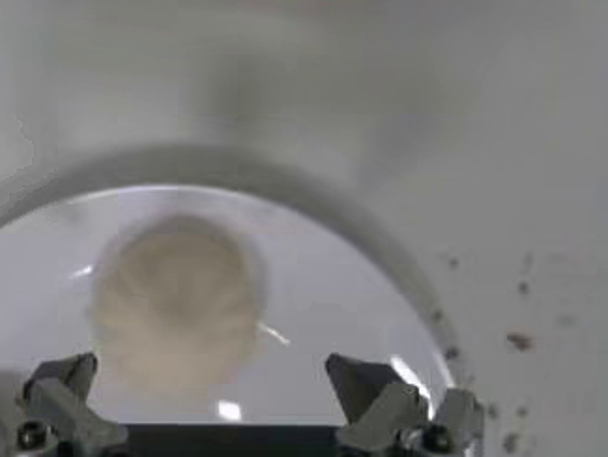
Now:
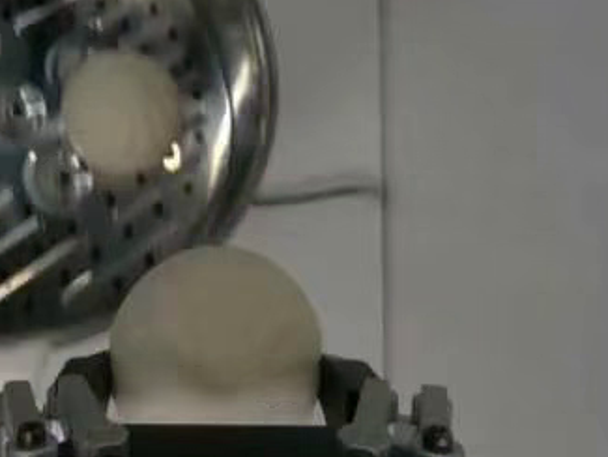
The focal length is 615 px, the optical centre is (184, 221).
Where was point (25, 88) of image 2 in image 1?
out of view
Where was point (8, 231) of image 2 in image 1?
out of view
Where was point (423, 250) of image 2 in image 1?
out of view
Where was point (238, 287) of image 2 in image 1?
moved
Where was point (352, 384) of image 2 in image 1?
on the gripper
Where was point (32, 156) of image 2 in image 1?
out of view
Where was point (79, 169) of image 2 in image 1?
out of view
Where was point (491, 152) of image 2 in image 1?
out of view
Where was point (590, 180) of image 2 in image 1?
out of view
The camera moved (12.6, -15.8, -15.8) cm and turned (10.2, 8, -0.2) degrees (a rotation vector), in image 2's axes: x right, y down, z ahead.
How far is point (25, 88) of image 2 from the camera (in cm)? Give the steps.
Same point in image 1: out of view, so can't triangulate
Depth by eye ≈ 39.1 cm
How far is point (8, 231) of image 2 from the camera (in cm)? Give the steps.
Same point in image 1: out of view, so can't triangulate
Depth by eye ≈ 37.5 cm
